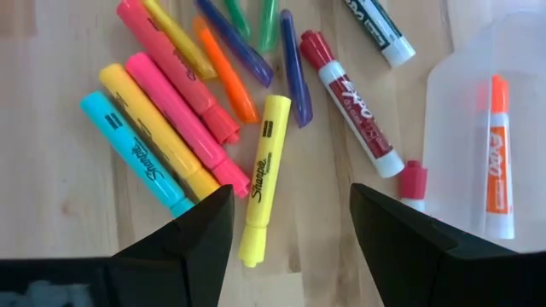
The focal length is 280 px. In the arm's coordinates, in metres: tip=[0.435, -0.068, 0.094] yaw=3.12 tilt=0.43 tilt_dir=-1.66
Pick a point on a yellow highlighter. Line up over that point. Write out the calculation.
Yellow highlighter: at (264, 177)
Where the gripper would land: (280, 185)
Offset right in the picture ≈ -0.012 m
Offset up in the picture ≈ 0.006 m
Picture right, in the arm's axes = (cos(yaw), sin(yaw)) = (cos(3.12), sin(3.12)) = (-1.000, 0.022)
Picture up, in the arm's axes = (-sin(yaw), cos(yaw)) = (-0.022, -1.000)
Move = offset right × picture right + offset up × picture up = -0.012 × (-1.000, 0.022) + 0.006 × (-0.022, -1.000) = (0.012, -0.006) m
New position = tip + move = (0.435, -0.068) + (0.012, -0.006) = (0.447, -0.074) m
Length of the move = √(0.012² + (-0.006)²) = 0.013 m
Lined up to begin with (within 0.02 m)? 0.013 < 0.02, so yes
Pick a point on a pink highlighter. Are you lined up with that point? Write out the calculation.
Pink highlighter: at (183, 119)
Where the gripper would land: (280, 185)
Offset right in the picture ≈ -0.067 m
Offset up in the picture ≈ 0.045 m
Picture right, in the arm's axes = (cos(yaw), sin(yaw)) = (cos(3.12), sin(3.12)) = (-1.000, 0.022)
Picture up, in the arm's axes = (-sin(yaw), cos(yaw)) = (-0.022, -1.000)
Move = offset right × picture right + offset up × picture up = -0.067 × (-1.000, 0.022) + 0.045 × (-0.022, -1.000) = (0.066, -0.046) m
New position = tip + move = (0.435, -0.068) + (0.066, -0.046) = (0.501, -0.114) m
Length of the move = √(0.066² + (-0.046)²) = 0.080 m
Lined up (within 0.02 m)? 0.080 ≥ 0.02, so no
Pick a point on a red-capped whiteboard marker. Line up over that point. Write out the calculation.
Red-capped whiteboard marker: at (354, 102)
Where the gripper would land: (280, 185)
Offset right in the picture ≈ 0.052 m
Offset up in the picture ≈ 0.060 m
Picture right, in the arm's axes = (cos(yaw), sin(yaw)) = (cos(3.12), sin(3.12)) = (-1.000, 0.022)
Picture up, in the arm's axes = (-sin(yaw), cos(yaw)) = (-0.022, -1.000)
Move = offset right × picture right + offset up × picture up = 0.052 × (-1.000, 0.022) + 0.060 × (-0.022, -1.000) = (-0.053, -0.059) m
New position = tip + move = (0.435, -0.068) + (-0.053, -0.059) = (0.382, -0.127) m
Length of the move = √((-0.053)² + (-0.059)²) = 0.079 m
Lined up to begin with (within 0.02 m)? 0.079 ≥ 0.02, so no
